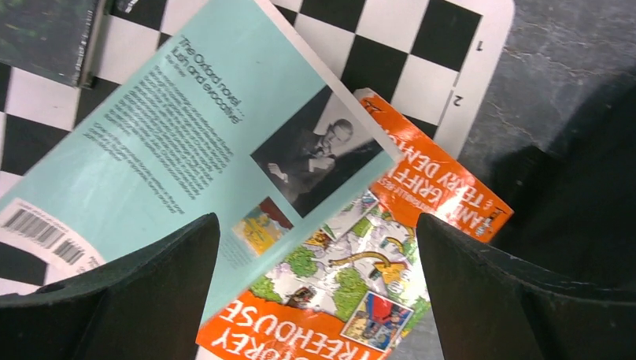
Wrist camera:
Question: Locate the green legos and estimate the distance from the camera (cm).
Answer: I don't see any green legos in this image.

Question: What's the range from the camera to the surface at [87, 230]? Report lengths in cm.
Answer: 19.7 cm

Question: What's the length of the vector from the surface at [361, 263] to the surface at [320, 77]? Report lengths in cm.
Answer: 11.7 cm

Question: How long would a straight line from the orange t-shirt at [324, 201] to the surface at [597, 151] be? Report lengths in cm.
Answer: I can't find the orange t-shirt in this picture.

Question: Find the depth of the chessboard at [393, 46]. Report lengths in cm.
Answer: 21.5 cm

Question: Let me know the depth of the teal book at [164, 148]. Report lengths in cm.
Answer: 19.0 cm

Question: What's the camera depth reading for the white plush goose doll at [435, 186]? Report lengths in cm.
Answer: I can't tell, because I don't see any white plush goose doll.

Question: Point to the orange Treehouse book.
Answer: [353, 283]

